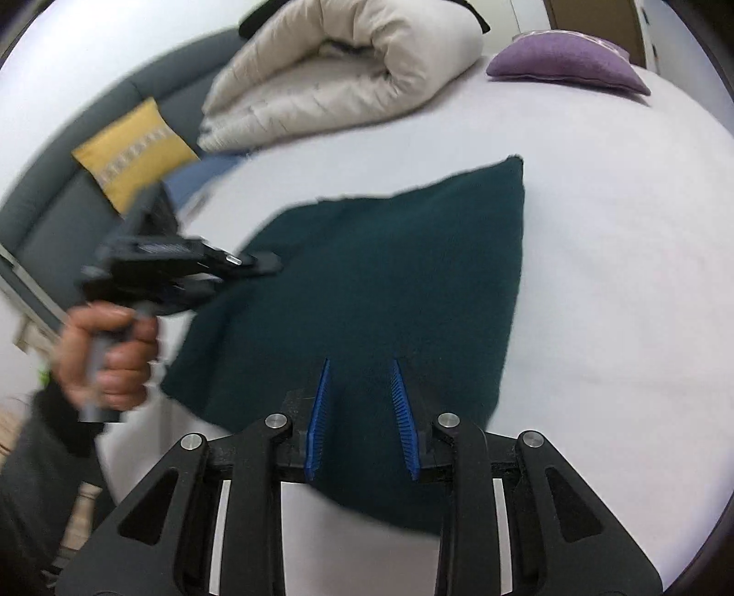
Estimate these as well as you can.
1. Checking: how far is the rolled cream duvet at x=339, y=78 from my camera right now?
472mm
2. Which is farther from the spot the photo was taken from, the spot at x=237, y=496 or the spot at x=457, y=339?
the spot at x=457, y=339
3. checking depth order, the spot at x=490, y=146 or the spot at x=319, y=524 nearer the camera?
the spot at x=319, y=524
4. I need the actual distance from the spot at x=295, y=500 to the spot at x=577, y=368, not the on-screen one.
200mm
